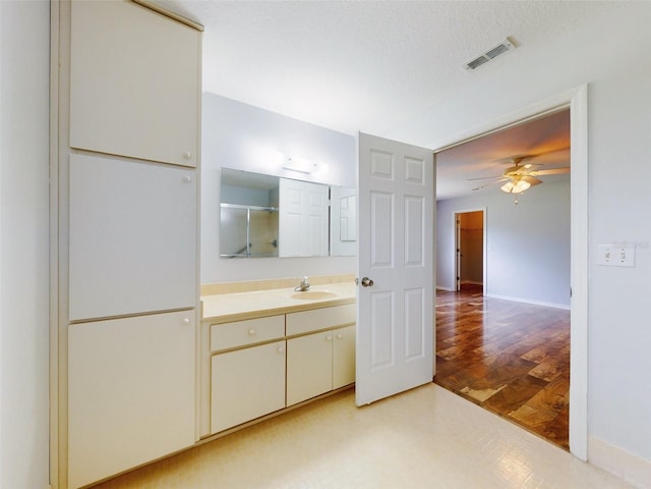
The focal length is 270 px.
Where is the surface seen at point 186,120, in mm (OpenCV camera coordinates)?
(-738, -657, 1422)

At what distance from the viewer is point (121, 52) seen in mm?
1269

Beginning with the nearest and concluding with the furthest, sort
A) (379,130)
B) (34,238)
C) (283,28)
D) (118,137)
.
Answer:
(34,238), (118,137), (283,28), (379,130)

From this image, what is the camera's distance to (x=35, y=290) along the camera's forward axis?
3.35 ft

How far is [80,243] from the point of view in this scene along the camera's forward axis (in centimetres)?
118

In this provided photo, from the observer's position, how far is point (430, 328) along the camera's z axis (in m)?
2.29

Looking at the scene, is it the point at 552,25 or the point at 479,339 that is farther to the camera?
the point at 479,339

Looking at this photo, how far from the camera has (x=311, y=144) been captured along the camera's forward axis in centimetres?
261

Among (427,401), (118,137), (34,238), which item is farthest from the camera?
(427,401)

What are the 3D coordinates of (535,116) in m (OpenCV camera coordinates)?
(1.31, -0.80, 1.67)

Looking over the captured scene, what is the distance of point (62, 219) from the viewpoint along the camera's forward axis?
1.16m

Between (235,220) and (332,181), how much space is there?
3.54ft

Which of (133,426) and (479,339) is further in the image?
(479,339)

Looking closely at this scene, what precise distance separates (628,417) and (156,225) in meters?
2.56

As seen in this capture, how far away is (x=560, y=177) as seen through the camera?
188 inches

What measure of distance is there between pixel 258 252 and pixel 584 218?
216 centimetres

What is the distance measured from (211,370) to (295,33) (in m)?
1.96

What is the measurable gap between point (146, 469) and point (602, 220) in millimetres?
2747

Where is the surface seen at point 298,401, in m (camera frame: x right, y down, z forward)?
(-0.18, 1.06, 1.80)

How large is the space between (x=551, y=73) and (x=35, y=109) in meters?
2.57

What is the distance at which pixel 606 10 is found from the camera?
4.45ft

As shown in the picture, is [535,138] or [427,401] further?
[535,138]

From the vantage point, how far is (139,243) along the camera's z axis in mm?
1297
